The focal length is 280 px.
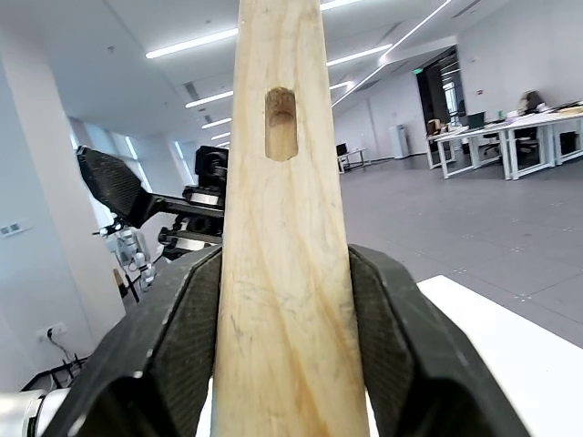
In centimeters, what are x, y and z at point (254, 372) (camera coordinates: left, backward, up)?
(0.9, -7.3, -3.6)

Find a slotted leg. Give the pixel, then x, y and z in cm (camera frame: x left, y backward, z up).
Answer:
[281, 183], at (0.2, -8.8, 1.7)

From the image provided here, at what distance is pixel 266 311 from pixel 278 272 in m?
0.01

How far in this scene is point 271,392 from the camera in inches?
2.80

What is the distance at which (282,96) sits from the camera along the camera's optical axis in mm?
101

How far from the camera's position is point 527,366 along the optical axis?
1.446 feet

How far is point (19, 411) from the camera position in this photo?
0.929 ft

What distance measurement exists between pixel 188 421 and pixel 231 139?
8.4 centimetres

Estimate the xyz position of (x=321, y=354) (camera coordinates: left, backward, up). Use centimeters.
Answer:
(-0.9, -7.4, -3.2)

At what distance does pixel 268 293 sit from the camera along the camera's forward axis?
3.13 inches

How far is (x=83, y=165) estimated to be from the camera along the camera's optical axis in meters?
0.18

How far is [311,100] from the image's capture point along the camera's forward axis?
0.318 ft

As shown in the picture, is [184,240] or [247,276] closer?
[247,276]

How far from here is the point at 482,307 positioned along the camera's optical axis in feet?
1.97

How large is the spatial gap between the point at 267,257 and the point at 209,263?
0.02m

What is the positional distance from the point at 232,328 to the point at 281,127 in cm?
7.1

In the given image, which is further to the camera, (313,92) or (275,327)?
(313,92)

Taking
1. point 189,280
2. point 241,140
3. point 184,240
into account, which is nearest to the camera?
point 189,280
